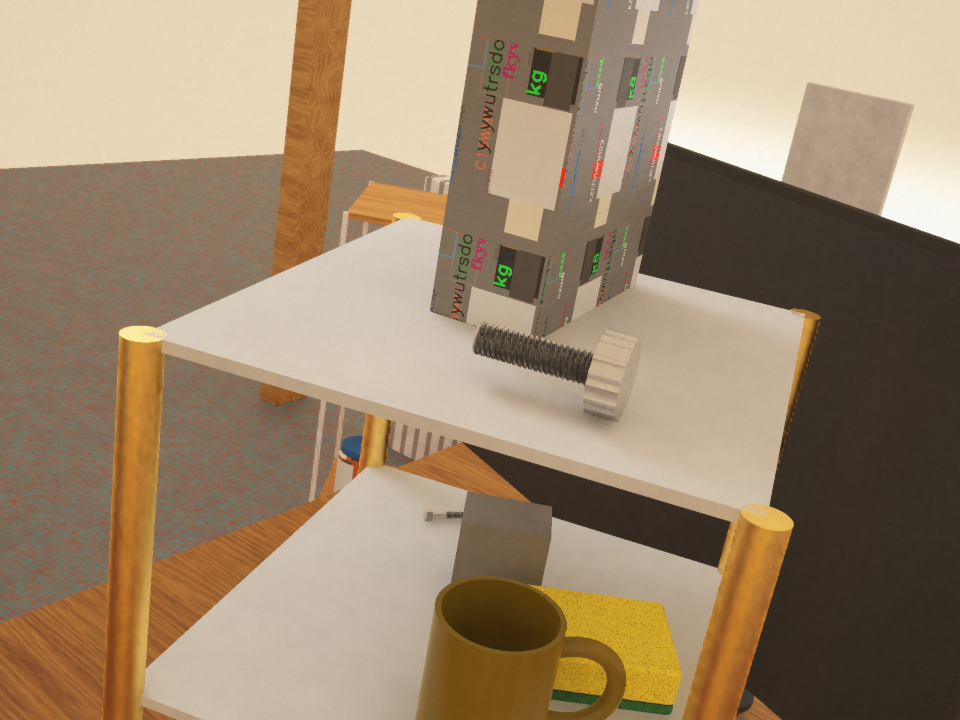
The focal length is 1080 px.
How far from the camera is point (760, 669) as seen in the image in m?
0.83

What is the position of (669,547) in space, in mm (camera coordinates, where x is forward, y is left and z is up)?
(907, -160, -158)

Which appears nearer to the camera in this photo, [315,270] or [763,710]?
[315,270]

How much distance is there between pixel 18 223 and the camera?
4.29m

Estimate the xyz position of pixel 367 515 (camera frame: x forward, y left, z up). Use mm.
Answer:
(749, 78, -108)

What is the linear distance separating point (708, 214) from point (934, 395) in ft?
0.78

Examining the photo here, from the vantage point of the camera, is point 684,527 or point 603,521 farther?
point 603,521

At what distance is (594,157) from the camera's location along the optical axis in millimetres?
547

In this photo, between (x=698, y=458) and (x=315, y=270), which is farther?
(x=315, y=270)

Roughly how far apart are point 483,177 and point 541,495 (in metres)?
0.57

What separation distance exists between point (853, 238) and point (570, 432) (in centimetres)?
37.1

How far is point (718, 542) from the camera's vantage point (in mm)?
859

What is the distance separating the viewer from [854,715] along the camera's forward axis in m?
0.76

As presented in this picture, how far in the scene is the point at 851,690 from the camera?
0.76m

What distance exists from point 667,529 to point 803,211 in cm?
29.5

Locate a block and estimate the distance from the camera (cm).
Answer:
[503,539], 65.2 cm

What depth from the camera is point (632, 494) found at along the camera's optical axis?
943mm

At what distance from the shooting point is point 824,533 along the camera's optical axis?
77.0 cm
